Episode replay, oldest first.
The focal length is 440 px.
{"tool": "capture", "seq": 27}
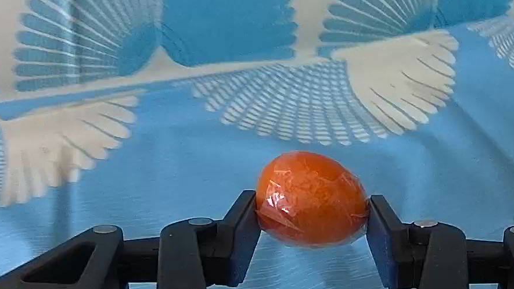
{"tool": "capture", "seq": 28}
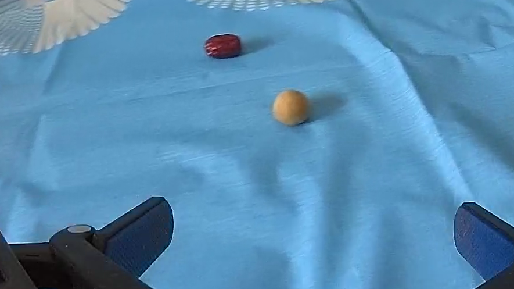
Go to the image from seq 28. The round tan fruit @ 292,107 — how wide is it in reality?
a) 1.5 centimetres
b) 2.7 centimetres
b
